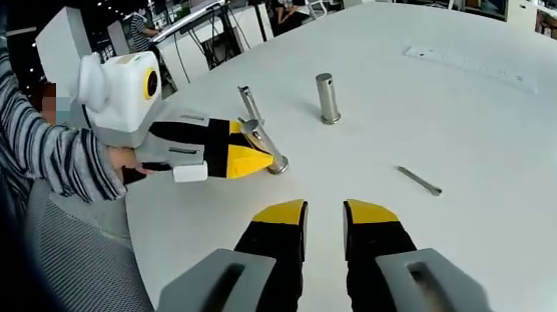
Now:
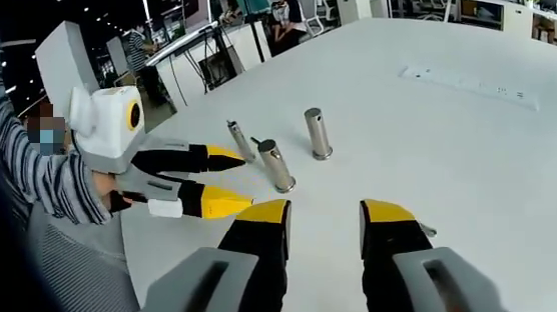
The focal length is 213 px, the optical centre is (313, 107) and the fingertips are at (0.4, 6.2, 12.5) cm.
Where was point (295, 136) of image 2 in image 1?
[303, 103]
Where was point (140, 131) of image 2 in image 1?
[157, 100]
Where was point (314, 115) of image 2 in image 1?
[324, 79]
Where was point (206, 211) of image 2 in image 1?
[231, 171]
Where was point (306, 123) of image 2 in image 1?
[317, 87]
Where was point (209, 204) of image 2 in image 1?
[234, 164]
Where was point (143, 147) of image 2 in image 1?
[160, 118]
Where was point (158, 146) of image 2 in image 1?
[176, 118]
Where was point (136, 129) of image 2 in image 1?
[153, 98]
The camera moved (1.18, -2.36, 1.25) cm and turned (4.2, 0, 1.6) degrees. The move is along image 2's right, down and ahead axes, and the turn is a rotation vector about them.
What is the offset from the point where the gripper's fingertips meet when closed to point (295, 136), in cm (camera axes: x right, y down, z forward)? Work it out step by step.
In image 1: (303, 103)
Lens distortion: small
Without the rotation = (303, 103) rotated by (-4.2, 0, -1.6) degrees = (303, 119)
Parallax in y = 119 - 136 = -17 px
Pixels from centre = 119 - 107 = 12 px
Depth = (focal length * move down - pixels from centre * move ahead) / parallax = (213 * (-2.36) - 12 * 1.25) / (-17) = (-502.68 - 15) / (-17) = -517.68 / (-17) = 30.5 cm
Right of the camera = (x - centre x) * depth / focal length = (295 - 313) * 30.5 / 213 = -2.6 cm
Down from the camera = (y - centre y) * depth / focal length = (136 - 107) * 30.5 / 213 = 4.2 cm
Offset = (right, down, depth) - fingertips = (-2.6, 4.2, 30.5) - (0.4, 6.2, 12.5) = (-3.0, -2.0, 18.0) cm
Between the fingers? no
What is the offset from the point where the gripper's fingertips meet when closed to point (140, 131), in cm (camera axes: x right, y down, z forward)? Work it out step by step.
In image 1: (157, 100)
Lens distortion: too large to triangulate
Estimated depth: about 16.4 cm
Right of the camera: about -17.8 cm
Down from the camera: about 2.5 cm
Offset = (right, down, depth) - fingertips = (-17.8, 2.5, 16.4) - (0.4, 6.2, 12.5) = (-18.2, -3.7, 3.9) cm
Between the fingers? no
